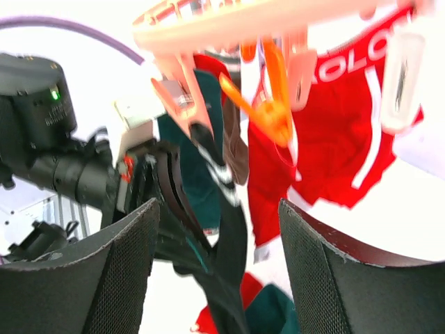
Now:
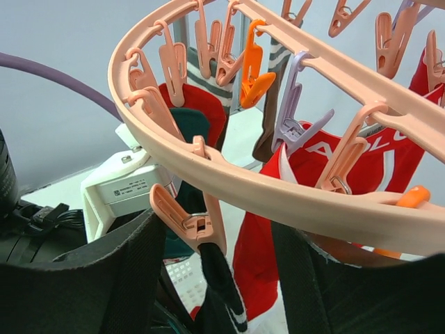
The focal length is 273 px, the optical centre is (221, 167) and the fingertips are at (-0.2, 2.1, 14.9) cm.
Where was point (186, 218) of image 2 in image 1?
[177, 104]
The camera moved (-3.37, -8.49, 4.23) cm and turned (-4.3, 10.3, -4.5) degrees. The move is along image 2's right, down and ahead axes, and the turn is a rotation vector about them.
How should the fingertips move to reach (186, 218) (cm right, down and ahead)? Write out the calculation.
Match in image 1: (177, 104)
Lens distortion: small
Corrected for the turn = (177, 104) rotated by (4.3, -10.3, 4.5) degrees = (129, 73)
Parallax in y = 73 − 218 = -145 px
Pixels from centre = 73 − 167 = -94 px
Depth = (focal length × move down − pixels from centre × move ahead) / parallax = (273 × (-8.49) − (-94) × 4.23) / (-145) = (-2317.77 − (-397.62)) / (-145) = -1920.15 / (-145) = 13.2 cm
Right of the camera = (x − centre x) × depth / focal length = (186 − 221) × 13.2 / 273 = -1.7 cm
Down from the camera = (y − centre y) × depth / focal length = (218 − 167) × 13.2 / 273 = 2.5 cm
Offset = (right, down, depth) − fingertips = (-1.7, 2.5, 13.2) − (-0.2, 2.1, 14.9) = (-1.5, 0.4, -1.7) cm
Would closing now pinch that exact spot? maybe
